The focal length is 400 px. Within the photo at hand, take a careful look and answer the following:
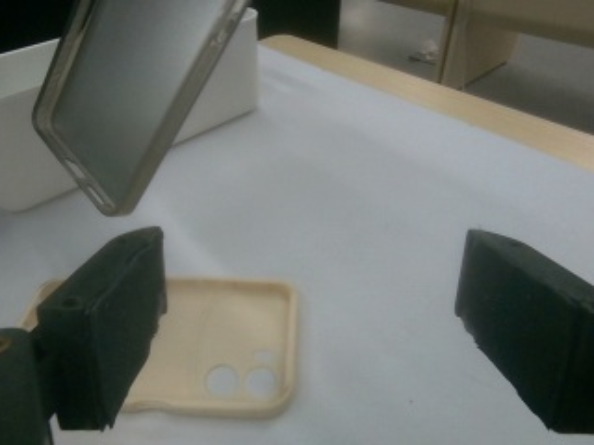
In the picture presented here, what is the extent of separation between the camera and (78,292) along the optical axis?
67 mm

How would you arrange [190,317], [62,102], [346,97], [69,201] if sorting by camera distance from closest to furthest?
[62,102] → [190,317] → [69,201] → [346,97]

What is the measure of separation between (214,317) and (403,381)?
112mm

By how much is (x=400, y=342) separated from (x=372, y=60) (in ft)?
7.106

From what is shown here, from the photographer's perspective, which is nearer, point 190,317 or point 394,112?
point 190,317

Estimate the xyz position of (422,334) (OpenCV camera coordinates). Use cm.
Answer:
(7.0, 6.3, 23.1)

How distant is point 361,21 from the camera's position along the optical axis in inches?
103.52

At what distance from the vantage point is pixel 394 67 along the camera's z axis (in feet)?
6.795

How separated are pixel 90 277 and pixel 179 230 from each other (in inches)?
9.14

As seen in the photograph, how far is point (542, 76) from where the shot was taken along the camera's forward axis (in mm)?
1965

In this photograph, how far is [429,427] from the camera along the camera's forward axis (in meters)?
0.195

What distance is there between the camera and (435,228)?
29.2cm

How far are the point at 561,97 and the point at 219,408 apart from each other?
2.111 meters

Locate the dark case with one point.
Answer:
[134, 91]

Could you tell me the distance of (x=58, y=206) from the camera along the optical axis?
323mm

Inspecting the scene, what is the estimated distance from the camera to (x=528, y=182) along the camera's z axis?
1.073 ft

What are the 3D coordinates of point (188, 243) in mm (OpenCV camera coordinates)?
(-79, 15, 288)

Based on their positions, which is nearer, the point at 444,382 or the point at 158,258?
the point at 158,258
